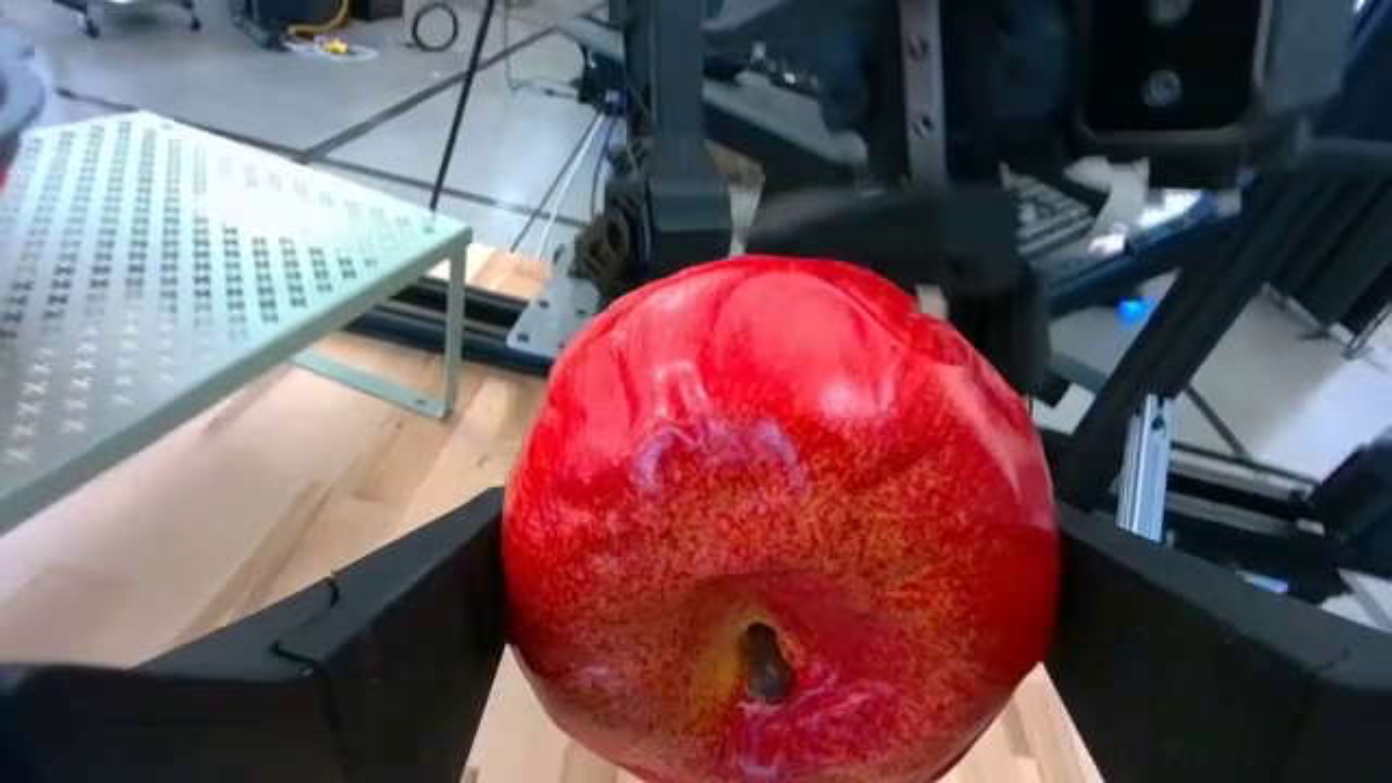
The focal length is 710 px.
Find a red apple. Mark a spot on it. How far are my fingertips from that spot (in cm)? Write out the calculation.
Where the fingertips would meet: at (767, 521), depth ≈ 11.0 cm
Red apple: at (779, 536), depth ≈ 7.5 cm
Ahead = object depth - fingertip depth = 7.5 - 11.0 = -3.5 cm
Right of the fingertips ≈ -0.2 cm
Down from the fingertips ≈ -0.4 cm
Straight-line distance = √(ahead² + right² + down²) = √((-3.5)² + (-0.2)² + (-0.4)²) = 3.5 cm
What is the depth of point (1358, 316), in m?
3.528
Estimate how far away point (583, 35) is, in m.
0.858
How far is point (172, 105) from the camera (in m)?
2.634
